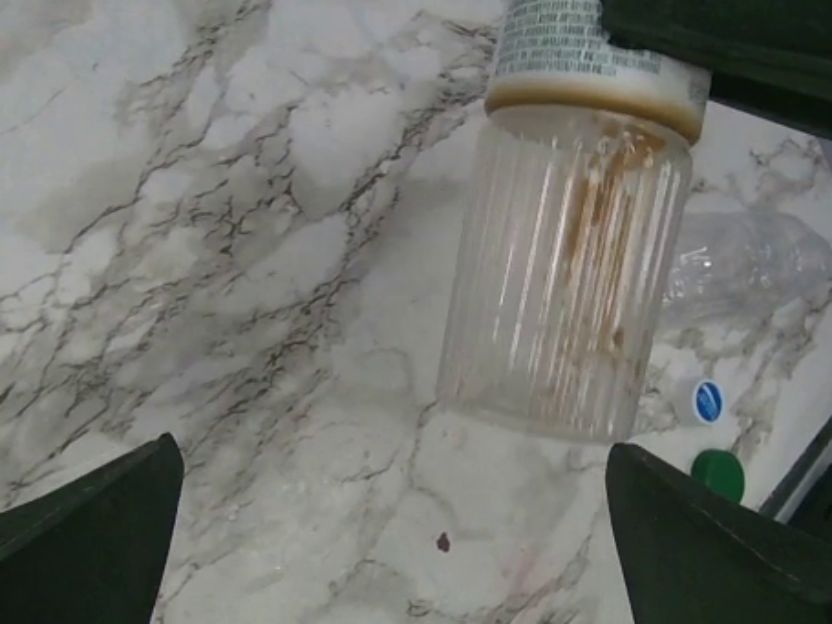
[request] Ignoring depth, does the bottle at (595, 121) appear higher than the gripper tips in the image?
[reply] yes
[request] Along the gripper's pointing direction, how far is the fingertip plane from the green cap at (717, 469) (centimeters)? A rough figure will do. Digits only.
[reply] 16
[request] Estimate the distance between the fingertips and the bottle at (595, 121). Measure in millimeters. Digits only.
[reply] 93
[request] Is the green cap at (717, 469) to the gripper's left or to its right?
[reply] right
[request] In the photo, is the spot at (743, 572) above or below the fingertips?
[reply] below
